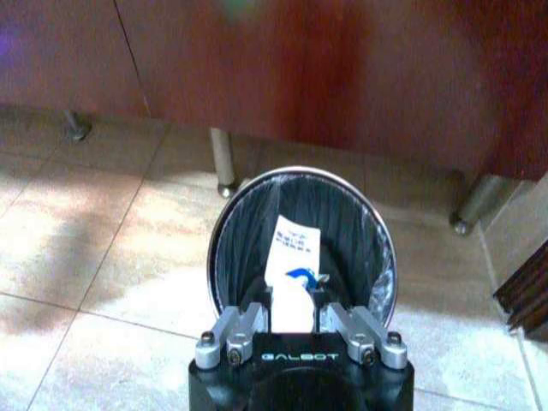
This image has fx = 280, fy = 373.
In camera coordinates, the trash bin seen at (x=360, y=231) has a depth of thirty-eight centimetres.
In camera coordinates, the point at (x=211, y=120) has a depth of fifty centimetres.
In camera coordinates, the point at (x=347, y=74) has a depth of forty-two centimetres.
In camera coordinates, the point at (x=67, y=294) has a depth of fifty-eight centimetres.
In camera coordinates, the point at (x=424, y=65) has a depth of forty centimetres.
